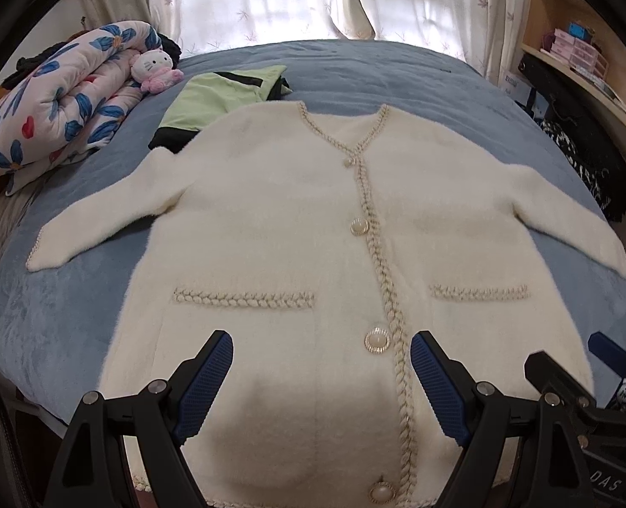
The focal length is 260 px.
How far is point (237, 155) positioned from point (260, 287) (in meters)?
0.237

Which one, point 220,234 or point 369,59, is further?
point 369,59

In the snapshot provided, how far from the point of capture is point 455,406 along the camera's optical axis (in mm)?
64

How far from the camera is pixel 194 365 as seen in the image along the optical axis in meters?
0.084

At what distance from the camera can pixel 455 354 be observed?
193 mm

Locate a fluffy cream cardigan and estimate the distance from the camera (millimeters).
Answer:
(278, 233), 287 millimeters

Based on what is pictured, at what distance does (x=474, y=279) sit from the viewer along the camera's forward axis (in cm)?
24.2

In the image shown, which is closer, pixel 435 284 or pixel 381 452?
pixel 381 452

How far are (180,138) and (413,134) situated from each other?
1.439ft

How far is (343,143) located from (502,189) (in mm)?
273

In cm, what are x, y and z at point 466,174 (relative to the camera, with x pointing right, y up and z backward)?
(24.2, 13.0, -34.8)

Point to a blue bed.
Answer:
[66, 326]

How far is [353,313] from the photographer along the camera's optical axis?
221mm

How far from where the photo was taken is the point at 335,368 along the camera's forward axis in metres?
0.192

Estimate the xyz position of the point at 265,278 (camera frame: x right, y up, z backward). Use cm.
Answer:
(-4.6, -2.4, -25.1)

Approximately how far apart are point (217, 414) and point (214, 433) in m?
0.017

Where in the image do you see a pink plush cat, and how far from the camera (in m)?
(155, 70), 0.606 m

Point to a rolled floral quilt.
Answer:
(54, 110)

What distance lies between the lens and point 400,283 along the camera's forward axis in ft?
0.793

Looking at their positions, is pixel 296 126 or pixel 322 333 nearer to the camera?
pixel 322 333

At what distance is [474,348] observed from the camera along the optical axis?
0.637ft
